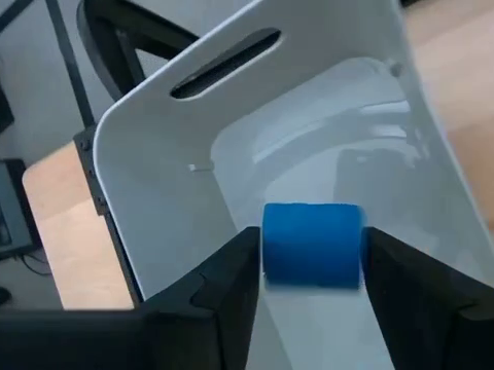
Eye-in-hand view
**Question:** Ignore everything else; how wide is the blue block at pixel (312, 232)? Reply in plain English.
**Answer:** About 2.9 cm, judging by the image.

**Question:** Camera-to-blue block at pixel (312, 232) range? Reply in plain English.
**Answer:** It's roughly 9.6 cm from the lens.

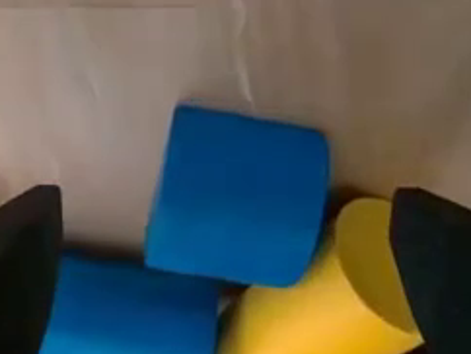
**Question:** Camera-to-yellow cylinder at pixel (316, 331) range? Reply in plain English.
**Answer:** It's roughly 12.8 cm from the lens.

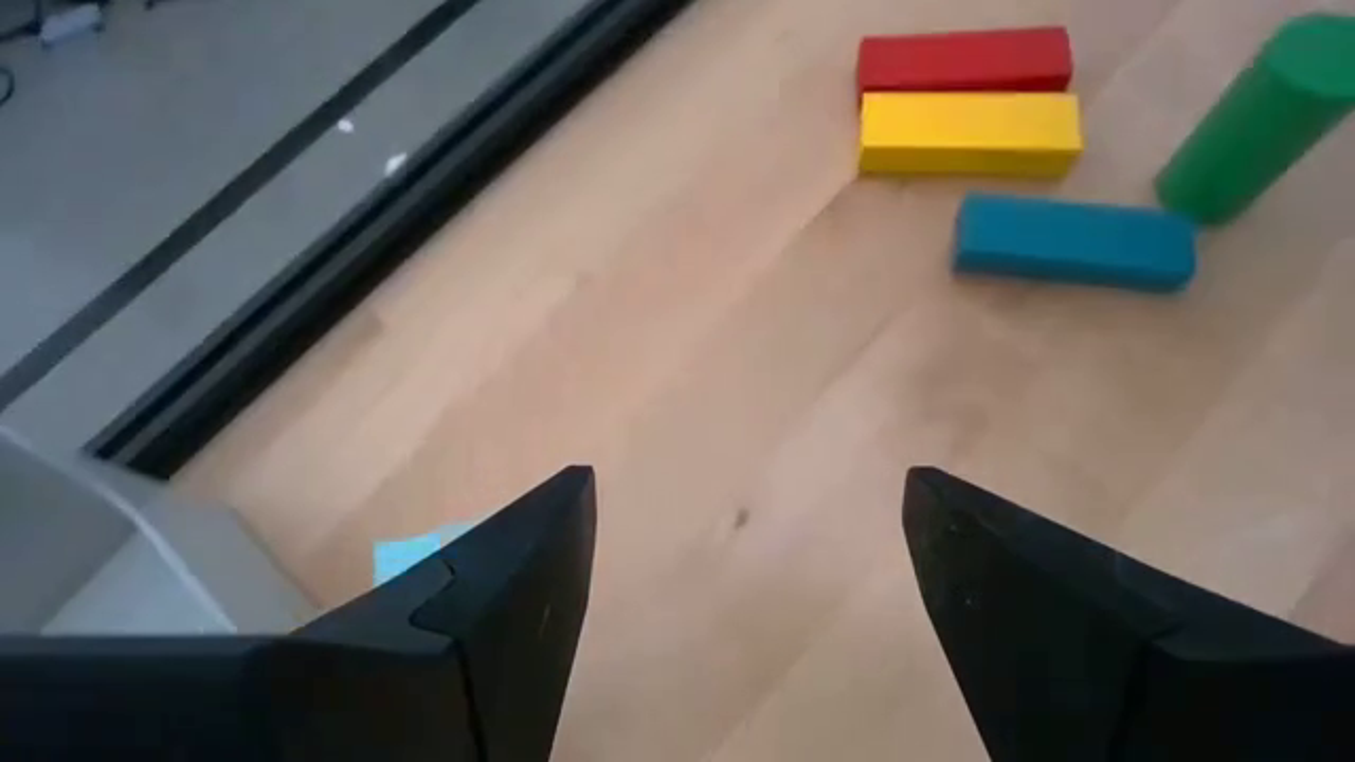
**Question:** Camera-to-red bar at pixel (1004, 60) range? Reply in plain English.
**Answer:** It's roughly 25.2 cm from the lens.

